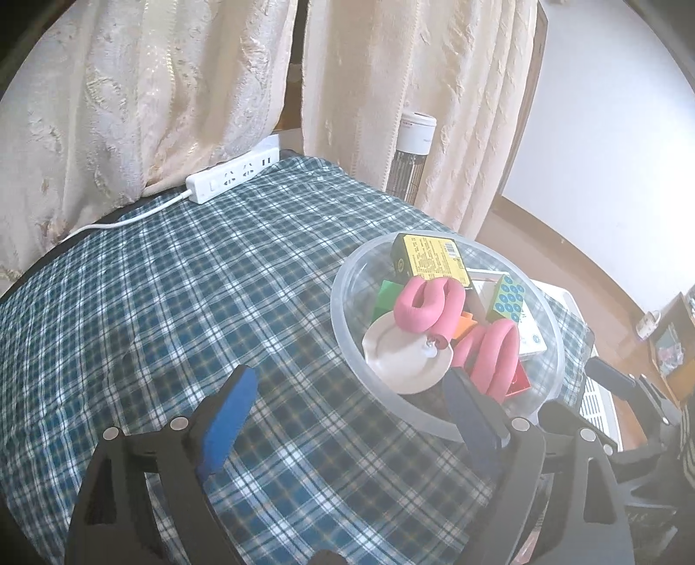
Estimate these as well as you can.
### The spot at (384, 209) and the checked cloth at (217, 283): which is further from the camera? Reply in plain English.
The spot at (384, 209) lies farther out.

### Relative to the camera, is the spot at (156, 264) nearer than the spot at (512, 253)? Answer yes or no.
Yes

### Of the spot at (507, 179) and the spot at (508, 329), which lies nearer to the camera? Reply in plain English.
The spot at (508, 329) is closer to the camera.

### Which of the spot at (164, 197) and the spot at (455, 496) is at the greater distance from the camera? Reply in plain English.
The spot at (164, 197) is deeper.

